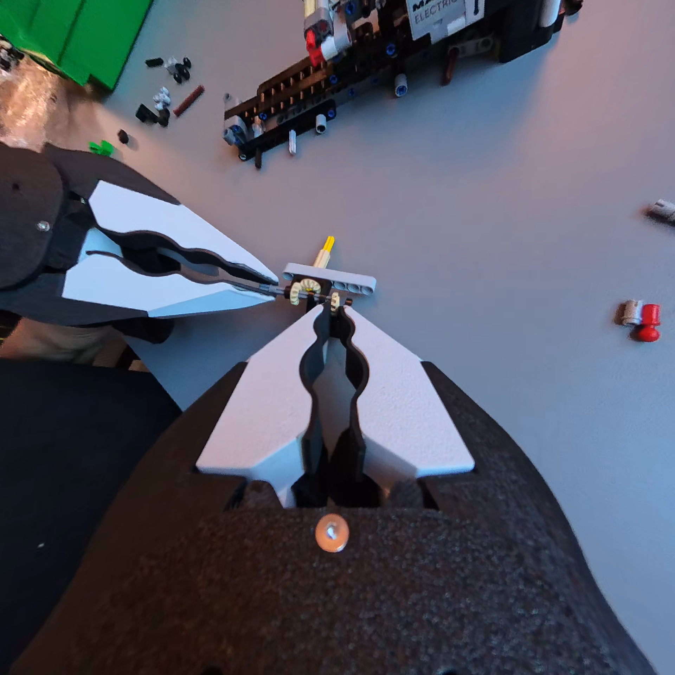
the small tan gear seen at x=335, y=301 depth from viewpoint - 0.142 m
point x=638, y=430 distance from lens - 0.112 m
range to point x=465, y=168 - 0.155 m
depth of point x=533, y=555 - 0.050 m
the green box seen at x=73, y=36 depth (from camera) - 0.309 m
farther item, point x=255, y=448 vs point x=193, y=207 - point x=193, y=207
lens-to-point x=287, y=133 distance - 0.210 m
